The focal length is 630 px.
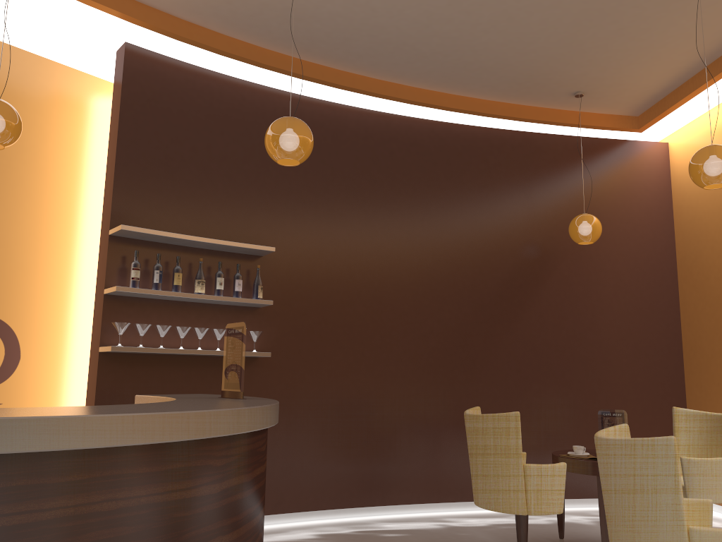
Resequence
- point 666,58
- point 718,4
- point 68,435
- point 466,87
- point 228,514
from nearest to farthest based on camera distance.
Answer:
point 68,435
point 228,514
point 718,4
point 666,58
point 466,87

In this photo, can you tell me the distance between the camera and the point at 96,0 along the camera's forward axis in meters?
4.51

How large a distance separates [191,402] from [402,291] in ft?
10.9

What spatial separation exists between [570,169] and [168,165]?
4083 millimetres

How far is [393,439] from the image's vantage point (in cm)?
568

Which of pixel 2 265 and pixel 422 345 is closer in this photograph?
pixel 2 265

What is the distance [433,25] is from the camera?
4.99 meters

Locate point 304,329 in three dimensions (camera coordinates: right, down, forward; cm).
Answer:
(-49, 52, 550)

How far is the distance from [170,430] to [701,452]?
470 cm

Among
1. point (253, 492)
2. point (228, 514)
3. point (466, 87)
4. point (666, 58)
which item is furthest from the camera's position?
point (466, 87)

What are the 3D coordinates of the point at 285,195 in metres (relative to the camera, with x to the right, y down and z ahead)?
(-0.68, -0.68, 5.59)

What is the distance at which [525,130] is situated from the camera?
22.1 ft

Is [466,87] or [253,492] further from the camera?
[466,87]

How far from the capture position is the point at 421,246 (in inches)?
239

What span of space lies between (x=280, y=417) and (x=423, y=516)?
1.60m

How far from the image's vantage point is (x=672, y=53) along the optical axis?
5.35 meters

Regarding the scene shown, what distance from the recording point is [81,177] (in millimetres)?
5332

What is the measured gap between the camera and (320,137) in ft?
19.2

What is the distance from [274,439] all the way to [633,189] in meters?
4.52

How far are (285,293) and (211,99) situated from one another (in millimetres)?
1766

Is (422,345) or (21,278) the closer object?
(21,278)

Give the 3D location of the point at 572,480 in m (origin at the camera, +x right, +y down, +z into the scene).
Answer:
(2.05, 2.03, 6.06)

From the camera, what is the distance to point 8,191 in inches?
192
